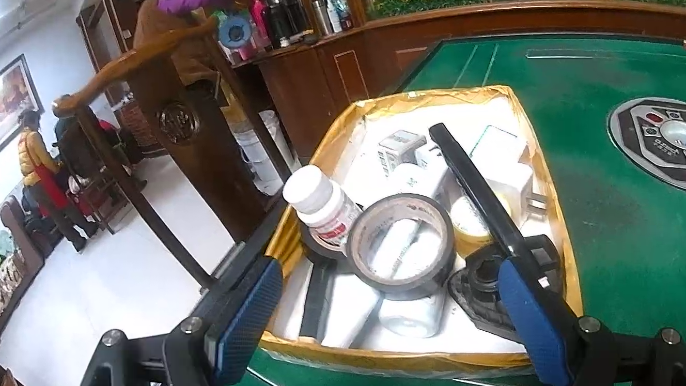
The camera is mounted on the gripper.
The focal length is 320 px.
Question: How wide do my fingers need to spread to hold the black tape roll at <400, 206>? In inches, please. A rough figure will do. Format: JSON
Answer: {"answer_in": 2}

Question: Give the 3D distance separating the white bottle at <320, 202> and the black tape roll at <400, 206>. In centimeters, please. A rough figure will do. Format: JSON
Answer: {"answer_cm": 5}

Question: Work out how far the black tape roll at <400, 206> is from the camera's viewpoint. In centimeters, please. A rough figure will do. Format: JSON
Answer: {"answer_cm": 18}

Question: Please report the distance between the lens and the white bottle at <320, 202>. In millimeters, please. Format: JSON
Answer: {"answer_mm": 190}

